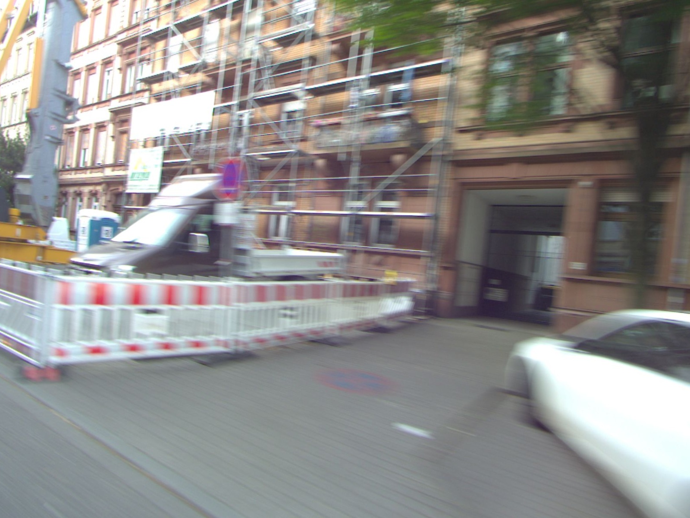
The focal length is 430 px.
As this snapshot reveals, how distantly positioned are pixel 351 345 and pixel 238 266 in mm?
3038

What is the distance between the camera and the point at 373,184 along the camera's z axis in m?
13.8

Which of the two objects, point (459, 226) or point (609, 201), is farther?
point (459, 226)

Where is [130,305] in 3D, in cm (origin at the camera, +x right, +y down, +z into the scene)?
(-252, 53, 487)

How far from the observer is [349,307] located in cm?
798

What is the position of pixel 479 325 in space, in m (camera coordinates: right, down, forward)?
(3.60, 1.72, 11.67)

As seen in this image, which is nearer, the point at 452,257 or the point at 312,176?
the point at 452,257

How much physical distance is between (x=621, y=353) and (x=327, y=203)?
11.8 m

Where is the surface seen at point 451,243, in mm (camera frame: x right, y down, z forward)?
(3025, -428, 12365)

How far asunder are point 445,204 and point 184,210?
7647 mm

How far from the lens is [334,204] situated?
14.5 metres

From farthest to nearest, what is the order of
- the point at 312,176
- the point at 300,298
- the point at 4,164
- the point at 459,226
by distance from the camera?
the point at 4,164
the point at 312,176
the point at 459,226
the point at 300,298

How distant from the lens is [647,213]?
6961 millimetres

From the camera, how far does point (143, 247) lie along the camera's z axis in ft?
22.9

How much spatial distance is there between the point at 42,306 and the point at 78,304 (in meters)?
0.34

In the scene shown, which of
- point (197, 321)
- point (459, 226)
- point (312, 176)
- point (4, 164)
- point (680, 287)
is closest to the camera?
point (197, 321)

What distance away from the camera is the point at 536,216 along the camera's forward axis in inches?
636

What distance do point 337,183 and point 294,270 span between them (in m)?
5.53

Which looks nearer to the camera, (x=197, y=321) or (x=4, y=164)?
(x=197, y=321)

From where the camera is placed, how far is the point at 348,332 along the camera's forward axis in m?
8.08

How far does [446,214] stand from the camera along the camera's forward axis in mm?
12514

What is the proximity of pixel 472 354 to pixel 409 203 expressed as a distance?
6.00 metres

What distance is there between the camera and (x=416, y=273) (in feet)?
41.8
